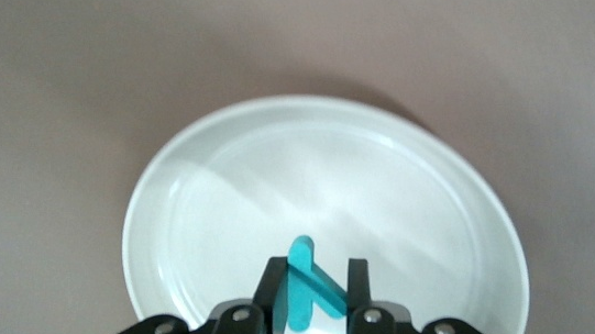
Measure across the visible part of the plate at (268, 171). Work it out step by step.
Actual size ≈ 17.8 cm
Opposite edges: (130, 203), (515, 232)
Size in pixels = √((515 - 130)² + (232 - 203)²) = 386 px
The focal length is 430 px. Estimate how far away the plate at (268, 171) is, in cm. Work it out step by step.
Distance from the camera = focal length · actual size / size in pixels = 430 · 17.8 / 386 = 19.8 cm
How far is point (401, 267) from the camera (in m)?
0.215
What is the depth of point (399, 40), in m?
0.187
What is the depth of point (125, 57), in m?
0.209
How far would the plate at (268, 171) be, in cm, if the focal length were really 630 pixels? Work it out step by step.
Distance from the camera = focal length · actual size / size in pixels = 630 · 17.8 / 386 = 29.1 cm
